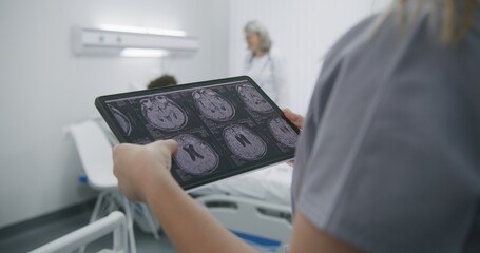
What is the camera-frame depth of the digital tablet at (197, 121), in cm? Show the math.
Edges: (116, 139), (285, 115)
True size parallel to the image plane ≈ 33.2 cm
Size in pixels = sqrt((285 - 116)^2 + (139 - 115)^2) = 171 px
Focal length ≈ 400 px
Depth = focal length * true size / size in pixels = 400 * 33.2 / 171 = 77.7 cm
